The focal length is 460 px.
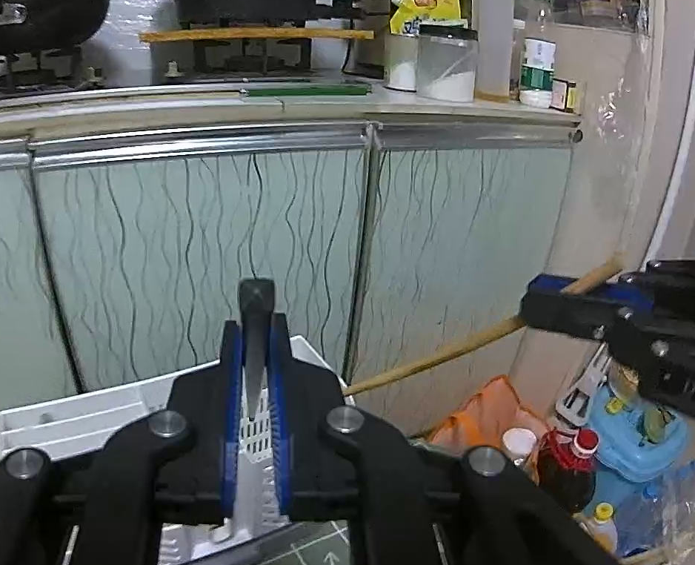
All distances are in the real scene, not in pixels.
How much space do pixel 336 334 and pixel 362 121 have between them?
34.4 centimetres

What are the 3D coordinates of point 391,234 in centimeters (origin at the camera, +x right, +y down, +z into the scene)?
(6.6, -7.0, 67.5)

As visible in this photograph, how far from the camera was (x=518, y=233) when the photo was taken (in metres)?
0.788

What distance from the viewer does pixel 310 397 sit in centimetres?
9.1

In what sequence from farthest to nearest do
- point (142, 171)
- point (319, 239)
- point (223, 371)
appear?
1. point (319, 239)
2. point (142, 171)
3. point (223, 371)

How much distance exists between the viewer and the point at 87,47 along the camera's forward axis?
832 millimetres

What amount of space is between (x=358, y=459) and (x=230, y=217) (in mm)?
544

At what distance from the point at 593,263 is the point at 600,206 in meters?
0.106

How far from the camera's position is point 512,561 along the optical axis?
5.3 cm

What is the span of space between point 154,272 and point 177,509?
569 mm

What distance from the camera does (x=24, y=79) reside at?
60.2cm

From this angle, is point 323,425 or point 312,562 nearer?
point 323,425

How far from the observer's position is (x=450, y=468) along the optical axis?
0.077 meters

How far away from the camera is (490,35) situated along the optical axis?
67.9 centimetres

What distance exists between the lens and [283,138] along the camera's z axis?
0.555m

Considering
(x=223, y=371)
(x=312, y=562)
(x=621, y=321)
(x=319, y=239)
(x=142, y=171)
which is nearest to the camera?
(x=223, y=371)

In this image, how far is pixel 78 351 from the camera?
59.5cm

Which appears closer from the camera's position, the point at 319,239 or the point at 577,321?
the point at 577,321

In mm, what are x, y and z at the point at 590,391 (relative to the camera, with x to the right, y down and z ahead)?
(497, 226, 807)

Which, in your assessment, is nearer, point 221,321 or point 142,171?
point 142,171

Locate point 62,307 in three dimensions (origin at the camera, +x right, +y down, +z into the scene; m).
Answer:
(-0.396, 0.045, 0.551)

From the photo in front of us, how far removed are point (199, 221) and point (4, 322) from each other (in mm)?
339

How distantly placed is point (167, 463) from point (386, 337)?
0.719 metres
